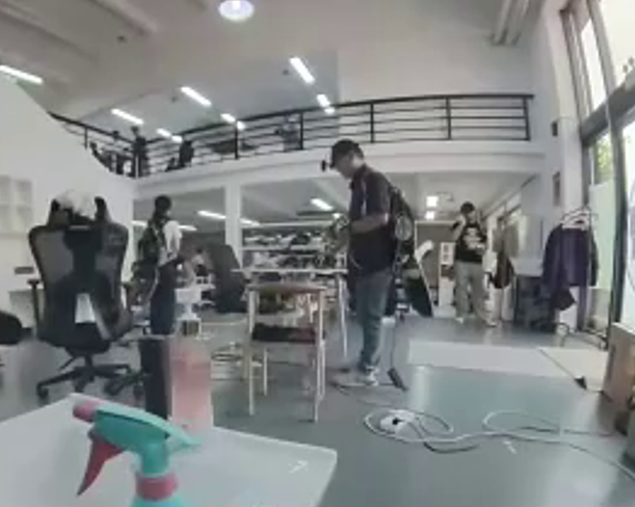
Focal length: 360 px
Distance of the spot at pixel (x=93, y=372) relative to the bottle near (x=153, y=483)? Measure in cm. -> As the crow flies, the bottle near (x=153, y=483) to the spot at pixel (x=93, y=372) is 223.5 centimetres.
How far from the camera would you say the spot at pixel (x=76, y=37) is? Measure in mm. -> The camera is separated from the spot at pixel (x=76, y=37) by 6622 millimetres.
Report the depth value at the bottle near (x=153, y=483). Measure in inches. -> Along the camera's viewing axis, the bottle near (x=153, y=483) is 8.1 inches out.
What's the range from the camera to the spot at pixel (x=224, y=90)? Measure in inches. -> From the viewpoint of this photo, the spot at pixel (x=224, y=90) is 296.7 inches away.
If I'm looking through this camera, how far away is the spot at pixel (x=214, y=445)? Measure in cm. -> In this image, the depth of the spot at pixel (x=214, y=445) is roughly 53.6 centimetres.
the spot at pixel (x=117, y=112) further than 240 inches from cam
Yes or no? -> Yes
